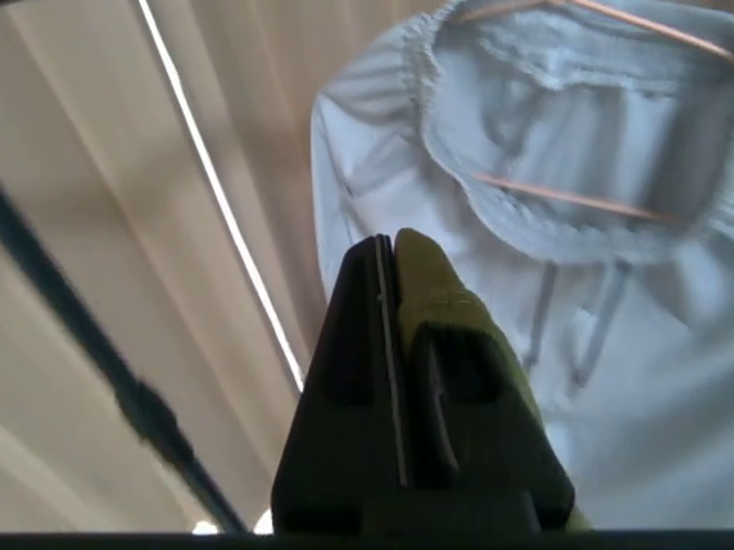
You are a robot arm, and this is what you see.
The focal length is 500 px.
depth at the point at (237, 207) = 54.1 cm
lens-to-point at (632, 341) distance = 38.3 cm
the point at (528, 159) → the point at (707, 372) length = 19.5 cm
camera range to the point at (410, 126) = 38.3 cm
